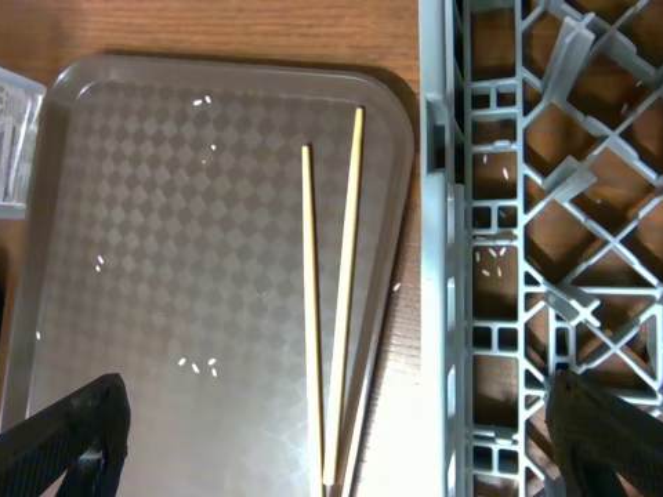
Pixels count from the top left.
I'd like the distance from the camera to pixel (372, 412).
280 millimeters

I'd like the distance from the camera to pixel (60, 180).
366 millimeters

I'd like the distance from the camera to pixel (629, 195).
233 millimeters

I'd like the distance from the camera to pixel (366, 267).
280 millimeters

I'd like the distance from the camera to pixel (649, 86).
227 millimeters

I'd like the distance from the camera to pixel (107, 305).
350 millimeters

